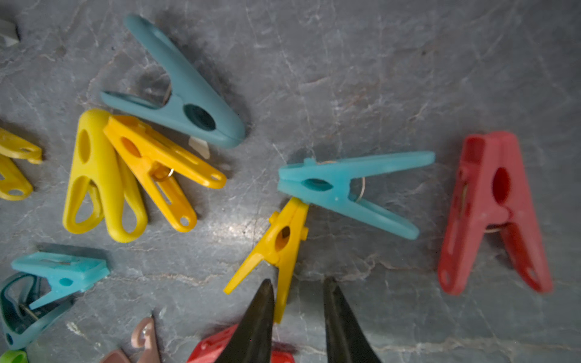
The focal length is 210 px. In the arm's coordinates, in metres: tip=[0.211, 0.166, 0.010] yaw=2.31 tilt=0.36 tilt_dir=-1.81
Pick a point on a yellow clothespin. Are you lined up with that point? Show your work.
Yellow clothespin: at (283, 239)
Spot straight below the gripper: (296, 288)
Offset right in the picture ~ -0.005 m
Offset up in the picture ~ 0.027 m
Picture right, in the arm's axes = (cos(yaw), sin(yaw)) = (cos(2.31), sin(2.31)) = (-0.674, 0.739)
Picture up, in the arm's axes = (-sin(yaw), cos(yaw)) = (-0.739, -0.674)
Move = offset right * picture right + offset up * picture up = -0.005 * (-0.674, 0.739) + 0.027 * (-0.739, -0.674) = (-0.017, -0.022) m
Goal = tip + move = (0.211, 0.166) + (-0.017, -0.022) = (0.194, 0.144) m
Distance to move = sqrt((-0.017)**2 + (-0.022)**2) = 0.028 m
Lined up (within 0.02 m)? 0.028 >= 0.02, so no
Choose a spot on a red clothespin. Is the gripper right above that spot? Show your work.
Red clothespin: at (493, 213)
Spot straight below the gripper: (296, 288)
Offset right in the picture ~ 0.067 m
Offset up in the picture ~ 0.043 m
Picture right, in the arm's axes = (cos(yaw), sin(yaw)) = (cos(2.31), sin(2.31)) = (-0.674, 0.739)
Picture up, in the arm's axes = (-sin(yaw), cos(yaw)) = (-0.739, -0.674)
Move = offset right * picture right + offset up * picture up = 0.067 * (-0.674, 0.739) + 0.043 * (-0.739, -0.674) = (-0.077, 0.021) m
Goal = tip + move = (0.211, 0.166) + (-0.077, 0.021) = (0.134, 0.187) m
Distance to move = sqrt((-0.077)**2 + 0.021**2) = 0.080 m
Lined up (within 0.02 m)? 0.080 >= 0.02, so no
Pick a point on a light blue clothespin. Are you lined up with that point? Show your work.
Light blue clothespin: at (343, 188)
Spot straight below the gripper: (296, 288)
Offset right in the picture ~ 0.018 m
Offset up in the picture ~ 0.050 m
Picture right, in the arm's axes = (cos(yaw), sin(yaw)) = (cos(2.31), sin(2.31)) = (-0.674, 0.739)
Picture up, in the arm's axes = (-sin(yaw), cos(yaw)) = (-0.739, -0.674)
Move = offset right * picture right + offset up * picture up = 0.018 * (-0.674, 0.739) + 0.050 * (-0.739, -0.674) = (-0.049, -0.020) m
Goal = tip + move = (0.211, 0.166) + (-0.049, -0.020) = (0.162, 0.146) m
Distance to move = sqrt((-0.049)**2 + (-0.020)**2) = 0.053 m
Lined up (within 0.02 m)? 0.053 >= 0.02, so no
